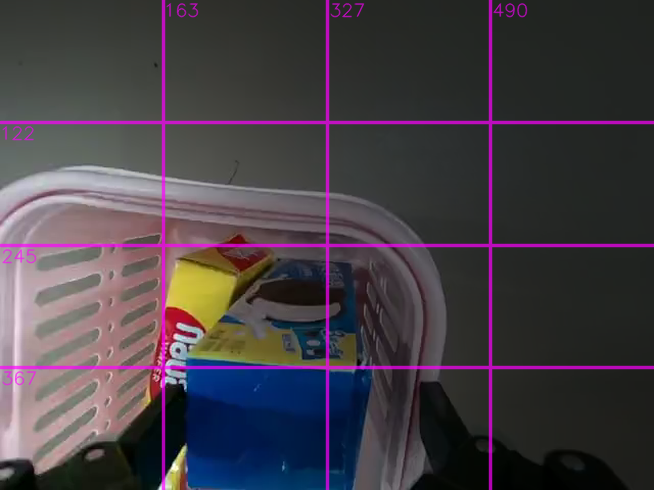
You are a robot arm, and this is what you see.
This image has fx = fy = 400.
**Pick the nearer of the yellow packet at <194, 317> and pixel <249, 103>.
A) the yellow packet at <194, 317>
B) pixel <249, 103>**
A

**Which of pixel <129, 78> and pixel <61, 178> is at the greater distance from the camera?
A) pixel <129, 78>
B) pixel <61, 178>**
A

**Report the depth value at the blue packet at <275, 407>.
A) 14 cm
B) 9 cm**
A

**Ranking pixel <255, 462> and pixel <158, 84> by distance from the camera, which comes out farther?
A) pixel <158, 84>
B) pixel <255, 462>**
A

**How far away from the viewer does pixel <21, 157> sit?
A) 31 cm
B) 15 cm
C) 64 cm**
A

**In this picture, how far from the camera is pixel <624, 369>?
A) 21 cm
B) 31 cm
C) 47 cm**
B

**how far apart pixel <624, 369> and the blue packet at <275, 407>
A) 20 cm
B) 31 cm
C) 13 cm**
B

